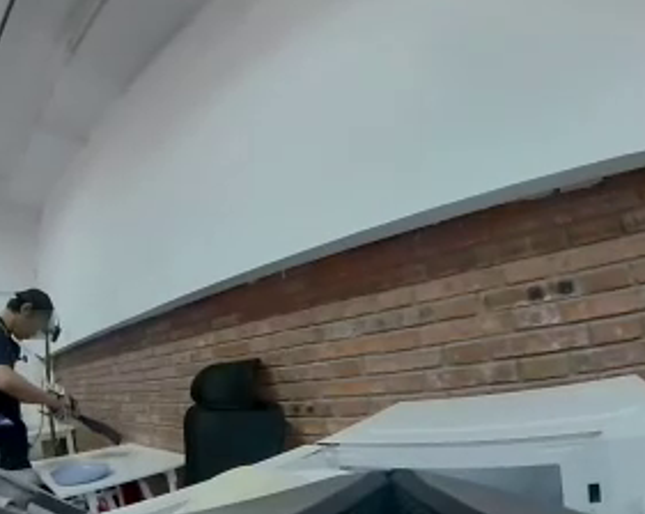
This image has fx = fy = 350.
The direct distance between point (138, 464) and the microwave at (570, 437) works out to one hundred seventy-eight centimetres.
Of point (138, 464) and the microwave at (570, 437), the one nearer the lens is the microwave at (570, 437).
In camera coordinates, point (281, 391) has a depth of one hundred eighteen centimetres.
The 3D distance between point (281, 391) and point (572, 365) comes to ninety-four centimetres.
The z-distance from the camera to point (462, 462) is thirty-two centimetres.
From where the picture was taken, point (572, 365) is about sixty-four centimetres away.
Of point (352, 228) and point (173, 349), the one with the larger depth is point (173, 349).
Looking through the camera, point (434, 42) is about eighty-seven centimetres away.
